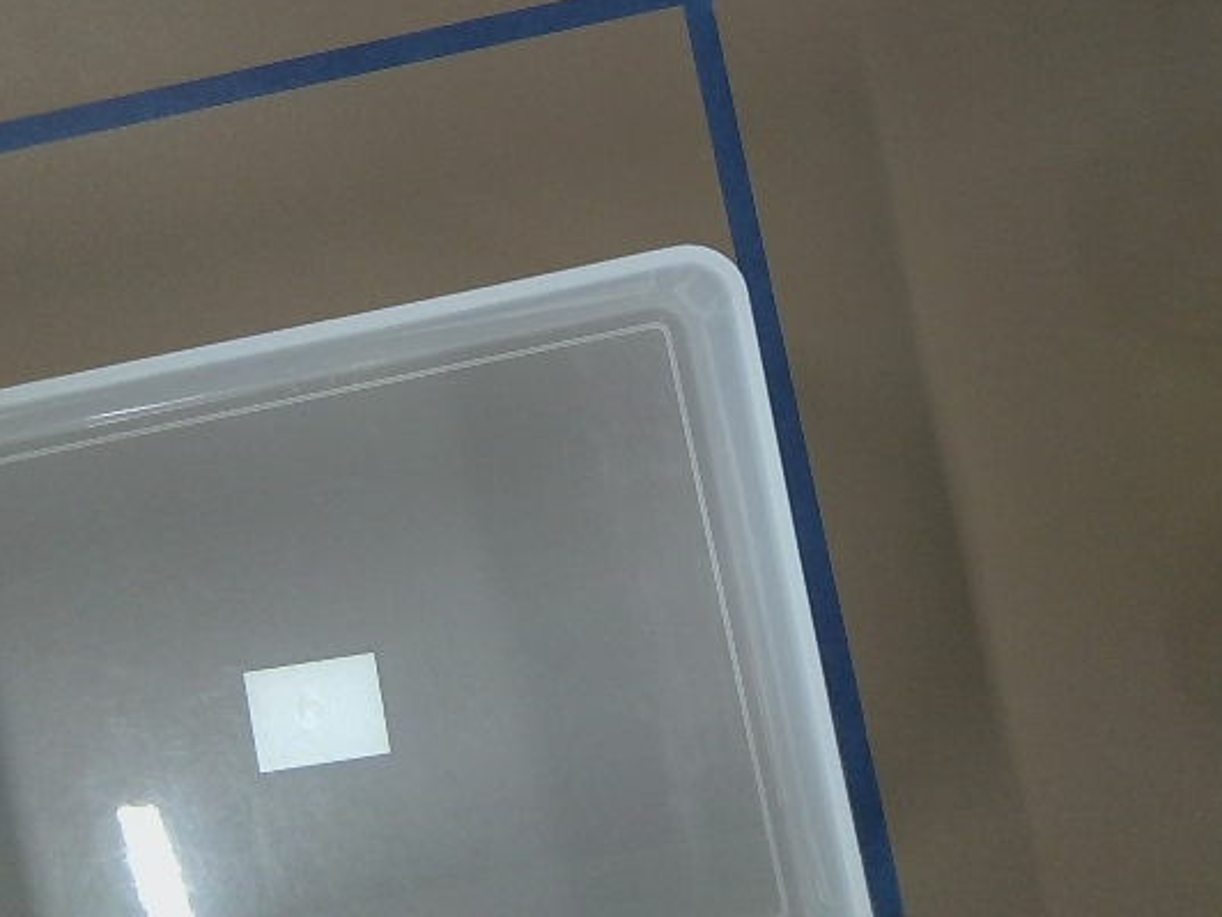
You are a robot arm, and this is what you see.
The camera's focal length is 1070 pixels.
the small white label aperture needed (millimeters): 45
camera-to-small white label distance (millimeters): 362
